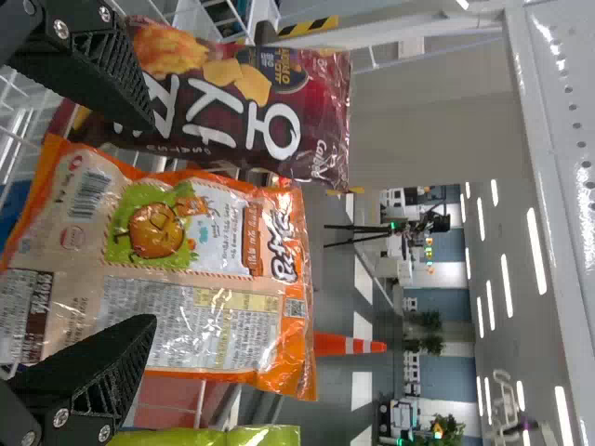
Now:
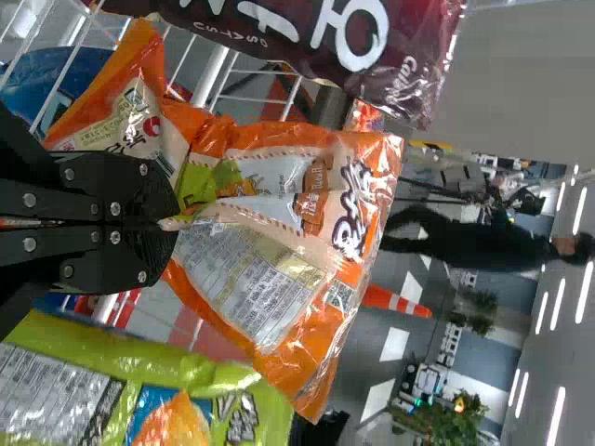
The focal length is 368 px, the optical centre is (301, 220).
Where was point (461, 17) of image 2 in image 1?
[348, 105]
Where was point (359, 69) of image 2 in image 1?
[286, 157]
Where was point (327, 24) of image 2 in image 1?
[255, 130]
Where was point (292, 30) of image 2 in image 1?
[229, 139]
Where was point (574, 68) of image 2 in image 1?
[437, 108]
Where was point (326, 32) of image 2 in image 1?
[256, 135]
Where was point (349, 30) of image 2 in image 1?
[272, 131]
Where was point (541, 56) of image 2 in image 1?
[411, 103]
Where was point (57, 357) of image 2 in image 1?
out of view
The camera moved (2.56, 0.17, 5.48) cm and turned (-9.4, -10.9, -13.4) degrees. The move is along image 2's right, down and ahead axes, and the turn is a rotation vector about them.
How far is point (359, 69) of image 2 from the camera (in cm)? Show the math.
In image 1: (286, 157)
Lens distortion: small
Corrected for the turn = (286, 157) rotated by (9.4, 10.9, 13.4) degrees = (380, 98)
Parallax in y = 98 - 69 = 29 px
Pixels from centre = 98 - 220 = -122 px
Depth = (focal length * move down - pixels from centre * move ahead) / parallax = (368 * 0.17 - (-122) * 5.48) / 29 = (62.56 - (-668.56)) / 29 = 731.12 / 29 = 25.2 cm
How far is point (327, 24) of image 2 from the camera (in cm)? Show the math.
In image 1: (255, 130)
Lens distortion: small
Corrected for the turn = (255, 130) rotated by (9.4, 10.9, 13.4) degrees = (355, 63)
Parallax in y = 63 - 24 = 39 px
Pixels from centre = 63 - 220 = -157 px
Depth = (focal length * move down - pixels from centre * move ahead) / parallax = (368 * 0.17 - (-157) * 5.48) / 39 = (62.56 - (-860.36)) / 39 = 922.92 / 39 = 23.7 cm
